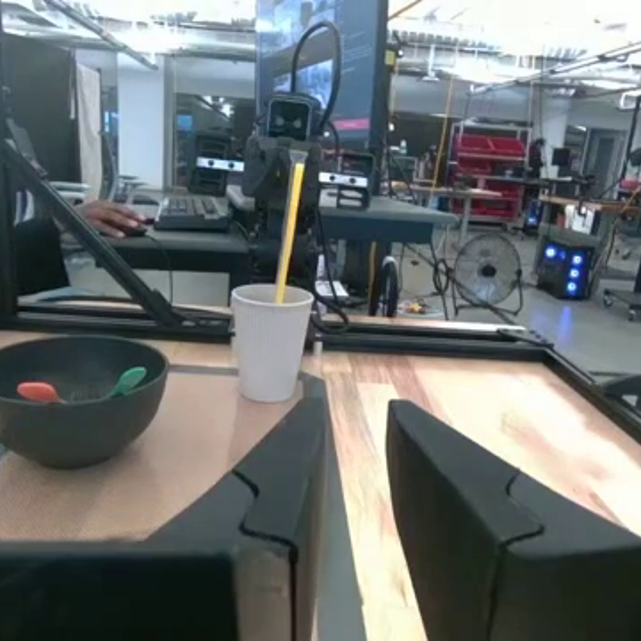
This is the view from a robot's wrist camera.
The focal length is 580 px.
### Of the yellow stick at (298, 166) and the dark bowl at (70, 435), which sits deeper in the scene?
the yellow stick

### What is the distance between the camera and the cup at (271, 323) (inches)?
22.2 in

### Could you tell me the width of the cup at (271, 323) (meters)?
0.071 m

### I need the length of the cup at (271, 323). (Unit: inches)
5.0 in

